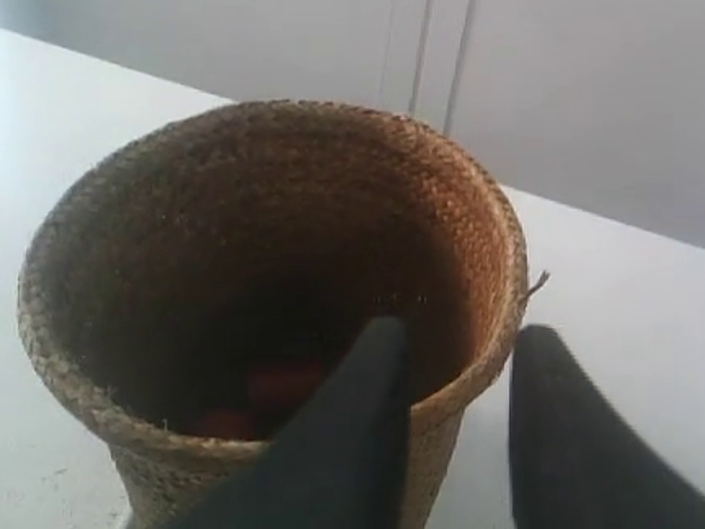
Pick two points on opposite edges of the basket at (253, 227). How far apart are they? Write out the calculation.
True span ≈ 23.3 cm
Opposite edges: (20, 278), (498, 373)
Span in the image = √((498 − 20)² + (373 − 278)²) = 487 px
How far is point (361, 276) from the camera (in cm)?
60.0
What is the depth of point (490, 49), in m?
1.187
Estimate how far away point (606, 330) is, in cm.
74.7
